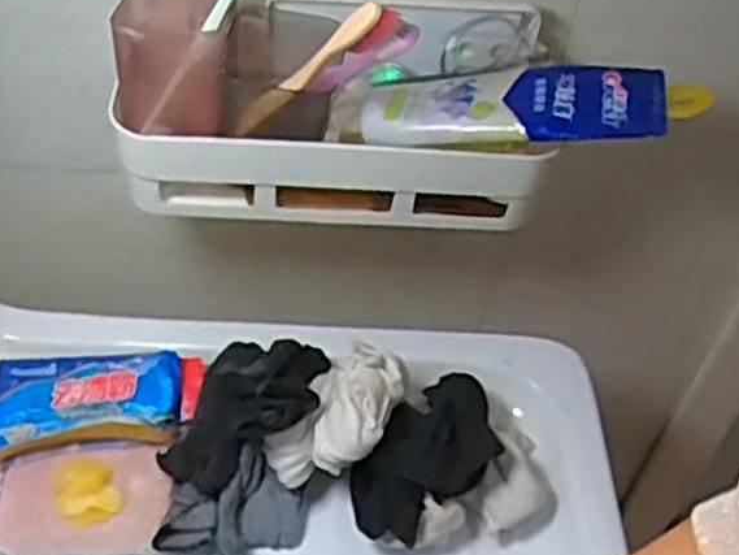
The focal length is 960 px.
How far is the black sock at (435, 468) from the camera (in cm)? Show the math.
Edge pixels: (355, 523), (487, 398)
Actual size ≈ 11.0 cm
Size in the image = √((487 - 355)² + (523 - 398)²) = 182 px
Distance from the camera = focal length × actual size / size in the image = 960 × 11.0 / 182 = 58.0 cm
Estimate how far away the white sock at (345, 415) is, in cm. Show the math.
Edge pixels: (392, 354), (284, 486)
Actual size ≈ 10.3 cm
Size in the image = √((392 - 284)² + (486 - 354)²) = 171 px
Distance from the camera = focal length × actual size / size in the image = 960 × 10.3 / 171 = 57.8 cm
